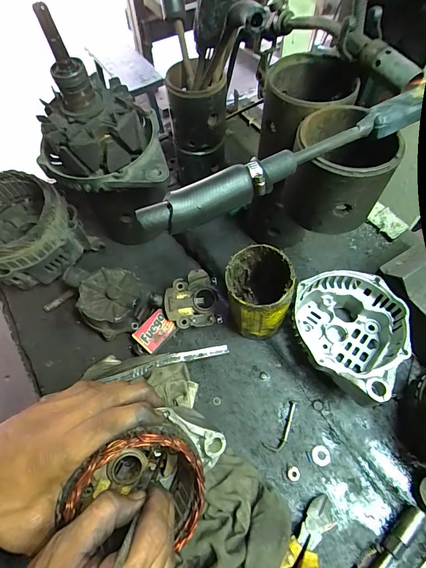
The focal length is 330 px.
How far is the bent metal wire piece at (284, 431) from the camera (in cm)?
37.7
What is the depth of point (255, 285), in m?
0.363
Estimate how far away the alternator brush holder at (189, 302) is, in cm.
44.4
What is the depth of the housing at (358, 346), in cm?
38.7
